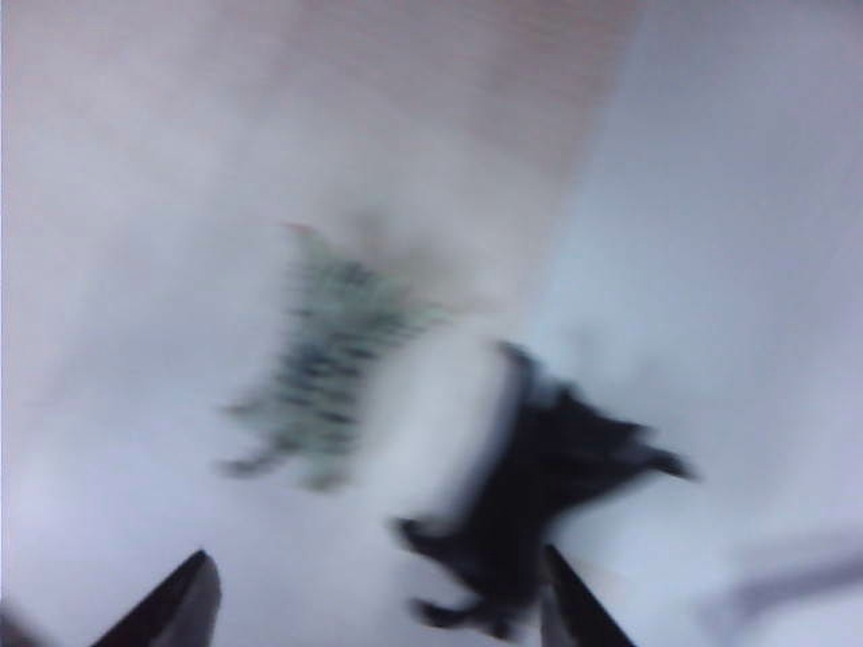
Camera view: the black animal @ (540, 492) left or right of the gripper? right
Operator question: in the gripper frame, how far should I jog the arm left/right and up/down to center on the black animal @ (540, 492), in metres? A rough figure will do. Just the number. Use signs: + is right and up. (0.03, -0.02)
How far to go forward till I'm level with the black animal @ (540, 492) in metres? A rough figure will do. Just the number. 0.03
